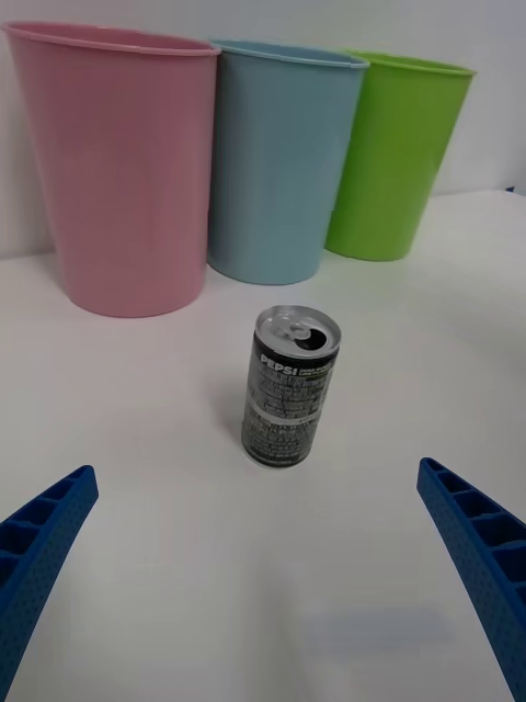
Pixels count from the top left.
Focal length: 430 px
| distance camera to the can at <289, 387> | 25.2 centimeters. |
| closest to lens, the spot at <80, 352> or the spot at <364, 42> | The spot at <80, 352>. |
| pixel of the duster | Not found. |
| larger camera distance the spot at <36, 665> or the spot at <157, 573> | The spot at <157, 573>. |
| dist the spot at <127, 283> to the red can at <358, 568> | No red can in view. |
